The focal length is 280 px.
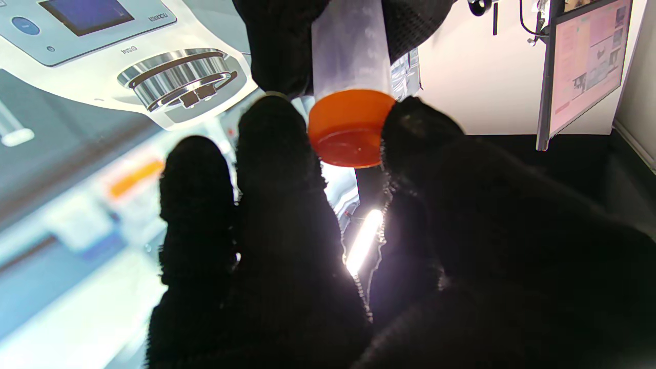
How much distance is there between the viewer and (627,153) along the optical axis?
2.565m

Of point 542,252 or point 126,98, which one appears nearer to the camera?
point 542,252

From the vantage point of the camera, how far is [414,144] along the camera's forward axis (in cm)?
8.1

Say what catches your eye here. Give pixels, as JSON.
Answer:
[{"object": "orange cap", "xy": [349, 127]}]

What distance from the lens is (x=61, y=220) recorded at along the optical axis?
464mm

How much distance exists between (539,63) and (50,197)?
354.0cm

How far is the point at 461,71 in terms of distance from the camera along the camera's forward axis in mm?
3160

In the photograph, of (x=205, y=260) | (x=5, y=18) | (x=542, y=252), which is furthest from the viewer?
(x=5, y=18)

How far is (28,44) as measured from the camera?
0.433 metres

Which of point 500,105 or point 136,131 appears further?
point 500,105

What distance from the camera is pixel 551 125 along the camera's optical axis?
0.760m

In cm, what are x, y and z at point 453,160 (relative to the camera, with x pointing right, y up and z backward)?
(3.1, 0.6, -6.9)

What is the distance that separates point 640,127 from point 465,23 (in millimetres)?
1887

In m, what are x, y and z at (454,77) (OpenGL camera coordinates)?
(1.491, 1.254, -3.231)

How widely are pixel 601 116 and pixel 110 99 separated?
4.019m

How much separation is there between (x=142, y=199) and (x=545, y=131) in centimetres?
103.6

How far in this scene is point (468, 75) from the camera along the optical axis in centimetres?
314.1

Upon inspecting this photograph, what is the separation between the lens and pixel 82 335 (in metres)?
0.483
